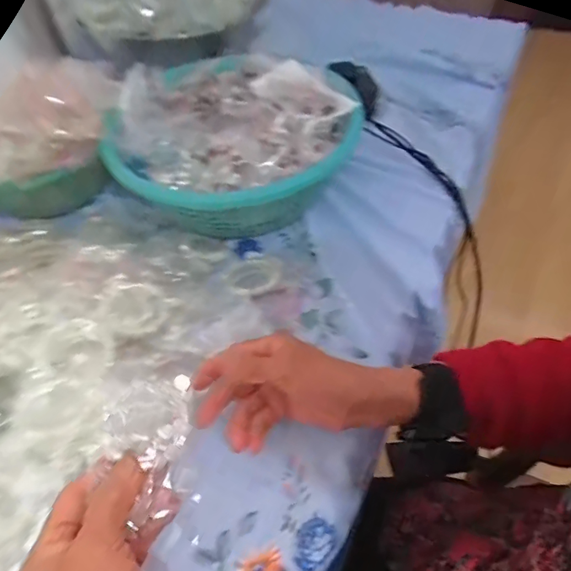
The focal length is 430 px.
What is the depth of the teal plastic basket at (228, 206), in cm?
51.4
